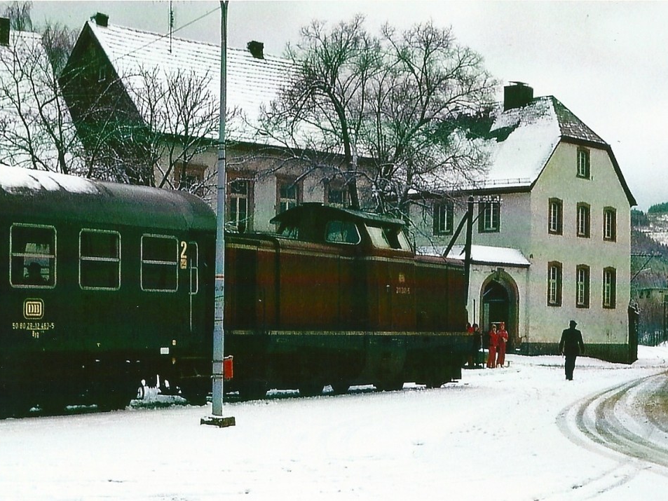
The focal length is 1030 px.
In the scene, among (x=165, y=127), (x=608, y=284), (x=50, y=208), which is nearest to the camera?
(x=50, y=208)

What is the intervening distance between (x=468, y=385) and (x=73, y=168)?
14.4 metres

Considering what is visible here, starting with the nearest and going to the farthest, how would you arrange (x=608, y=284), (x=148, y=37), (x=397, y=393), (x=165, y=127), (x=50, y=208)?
1. (x=50, y=208)
2. (x=397, y=393)
3. (x=165, y=127)
4. (x=148, y=37)
5. (x=608, y=284)

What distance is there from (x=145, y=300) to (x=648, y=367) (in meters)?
34.9

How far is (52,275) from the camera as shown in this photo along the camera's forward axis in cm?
1609

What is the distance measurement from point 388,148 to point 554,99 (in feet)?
60.3

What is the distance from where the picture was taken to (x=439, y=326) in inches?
1026

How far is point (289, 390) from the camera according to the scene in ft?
80.8

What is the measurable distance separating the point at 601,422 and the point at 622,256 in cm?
3989

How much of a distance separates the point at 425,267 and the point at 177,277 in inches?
356

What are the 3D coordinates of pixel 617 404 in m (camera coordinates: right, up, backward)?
(5.99, -3.26, -21.65)

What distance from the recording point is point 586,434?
50.9ft

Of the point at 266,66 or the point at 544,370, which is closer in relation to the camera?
the point at 544,370

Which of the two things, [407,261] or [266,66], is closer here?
[407,261]

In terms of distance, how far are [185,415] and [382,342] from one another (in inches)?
295

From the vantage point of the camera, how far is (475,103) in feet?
127

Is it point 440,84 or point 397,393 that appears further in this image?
point 440,84

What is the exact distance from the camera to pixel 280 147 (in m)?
39.9

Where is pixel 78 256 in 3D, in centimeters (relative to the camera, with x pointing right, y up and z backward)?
(-409, -10, -1655)

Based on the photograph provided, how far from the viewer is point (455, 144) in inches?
1641

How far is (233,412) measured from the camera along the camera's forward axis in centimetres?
1777

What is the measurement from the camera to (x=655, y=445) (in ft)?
46.9

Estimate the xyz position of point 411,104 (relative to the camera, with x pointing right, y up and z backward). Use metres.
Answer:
(2.91, 5.47, -38.39)
